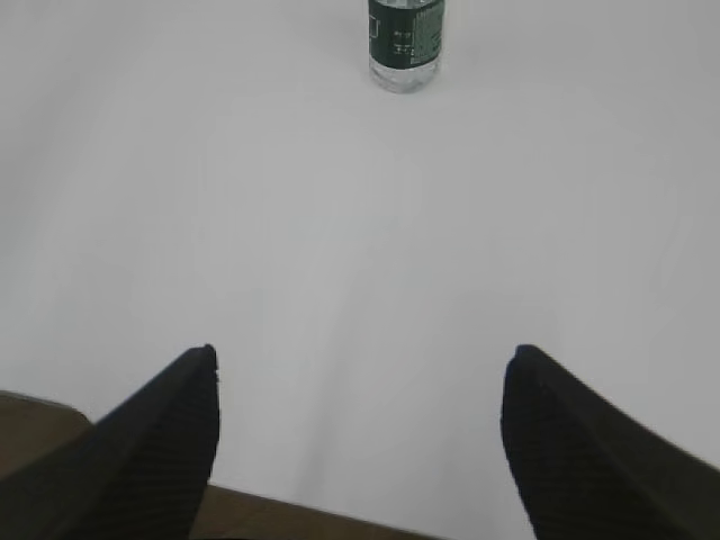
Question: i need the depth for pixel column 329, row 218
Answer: 40.9 cm

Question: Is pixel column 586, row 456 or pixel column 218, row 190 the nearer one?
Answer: pixel column 586, row 456

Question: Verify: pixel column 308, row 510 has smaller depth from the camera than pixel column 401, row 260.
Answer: yes

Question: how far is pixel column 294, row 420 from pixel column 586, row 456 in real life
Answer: 27.3 cm

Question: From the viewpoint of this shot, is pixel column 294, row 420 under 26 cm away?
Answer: no

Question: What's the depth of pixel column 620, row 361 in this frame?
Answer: 34.7 cm

